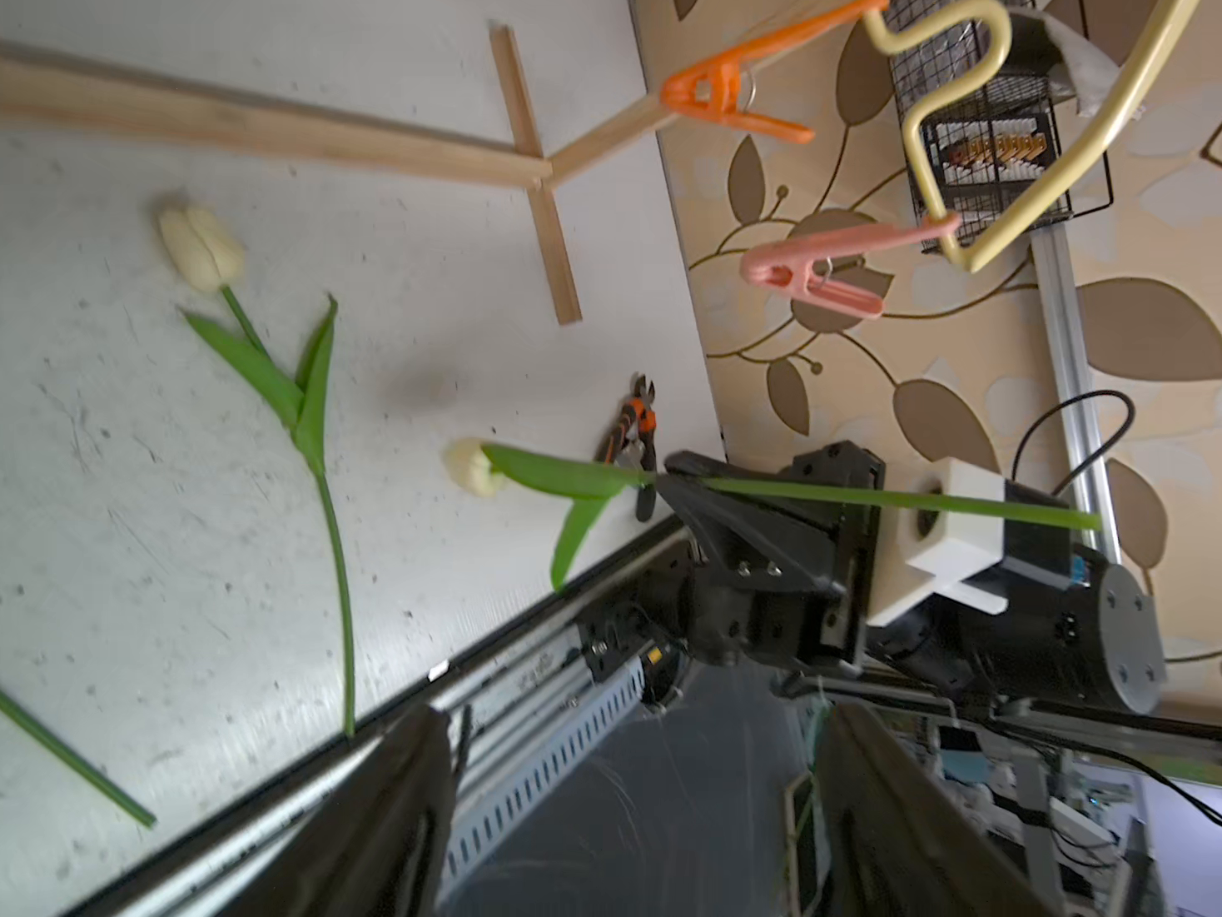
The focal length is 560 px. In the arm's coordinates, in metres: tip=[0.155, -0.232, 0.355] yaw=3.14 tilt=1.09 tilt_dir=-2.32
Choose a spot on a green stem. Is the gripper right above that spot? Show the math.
Green stem: pixel (323, 485)
Spot straight below the gripper: (135, 618)
Offset right in the image ≈ 0.084 m
Offset up in the image ≈ 0.074 m
Image right, in the arm's axes = (cos(yaw), sin(yaw)) = (cos(3.14), sin(3.14)) = (-1.000, 0.002)
Image up, in the arm's axes = (-sin(yaw), cos(yaw)) = (-0.002, -1.000)
Move = offset right · image right + offset up · image up = 0.084 · (-1.000, 0.002) + 0.074 · (-0.002, -1.000) = (-0.084, -0.074) m
Goal = tip + move = (0.155, -0.232) + (-0.084, -0.074) = (0.071, -0.306) m
Length of the move = √((-0.084)² + (-0.074)²) = 0.112 m
Lined up (within 0.02 m)? 0.112 ≥ 0.02, so no
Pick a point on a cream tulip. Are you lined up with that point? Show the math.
Cream tulip: pixel (206, 252)
Spot straight below the gripper: (135, 618)
Offset right in the image ≈ -0.001 m
Offset up in the image ≈ 0.196 m
Image right, in the arm's axes = (cos(yaw), sin(yaw)) = (cos(3.14), sin(3.14)) = (-1.000, 0.002)
Image up, in the arm's axes = (-sin(yaw), cos(yaw)) = (-0.002, -1.000)
Move = offset right · image right + offset up · image up = -0.001 · (-1.000, 0.002) + 0.196 · (-0.002, -1.000) = (0.001, -0.196) m
Goal = tip + move = (0.155, -0.232) + (0.001, -0.196) = (0.156, -0.428) m
Length of the move = √(0.001² + (-0.196)²) = 0.196 m
Lined up (within 0.02 m)? 0.196 ≥ 0.02, so no
